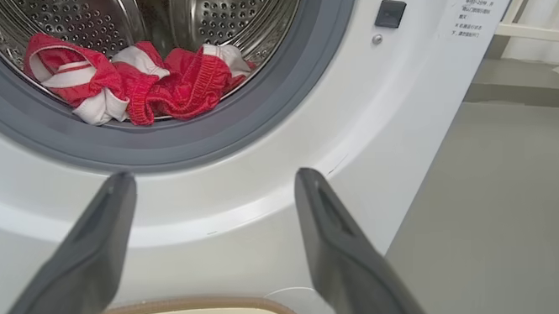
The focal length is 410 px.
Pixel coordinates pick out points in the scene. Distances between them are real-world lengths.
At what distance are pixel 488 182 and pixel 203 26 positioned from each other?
826 millimetres

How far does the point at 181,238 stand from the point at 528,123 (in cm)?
139.3

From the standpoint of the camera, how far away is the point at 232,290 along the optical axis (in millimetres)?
490

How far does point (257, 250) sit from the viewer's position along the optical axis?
45.9cm

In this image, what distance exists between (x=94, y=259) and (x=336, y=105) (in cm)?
33.7

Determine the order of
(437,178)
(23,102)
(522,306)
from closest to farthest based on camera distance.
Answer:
(23,102), (522,306), (437,178)

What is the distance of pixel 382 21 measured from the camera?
35.5 centimetres

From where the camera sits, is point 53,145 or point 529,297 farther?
point 529,297

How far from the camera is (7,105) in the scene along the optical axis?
1.016 ft

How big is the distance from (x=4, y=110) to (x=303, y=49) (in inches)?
10.06

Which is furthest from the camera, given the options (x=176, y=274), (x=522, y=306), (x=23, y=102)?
(x=522, y=306)

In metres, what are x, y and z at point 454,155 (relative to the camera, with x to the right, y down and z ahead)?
(0.469, -0.003, 1.175)

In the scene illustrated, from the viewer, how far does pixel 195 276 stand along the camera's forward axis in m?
0.458

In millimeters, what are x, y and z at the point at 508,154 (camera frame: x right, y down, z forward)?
(646, -6, 1242)

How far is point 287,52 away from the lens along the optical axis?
1.228 ft

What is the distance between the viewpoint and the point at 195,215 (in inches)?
16.70

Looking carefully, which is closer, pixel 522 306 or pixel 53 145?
pixel 53 145

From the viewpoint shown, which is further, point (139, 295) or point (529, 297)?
point (529, 297)

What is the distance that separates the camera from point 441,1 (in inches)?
13.58

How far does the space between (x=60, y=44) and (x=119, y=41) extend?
286mm

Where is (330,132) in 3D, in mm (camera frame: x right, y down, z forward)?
(49, -24, 410)

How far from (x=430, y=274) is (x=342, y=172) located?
46.8cm

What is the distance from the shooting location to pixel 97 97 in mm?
391
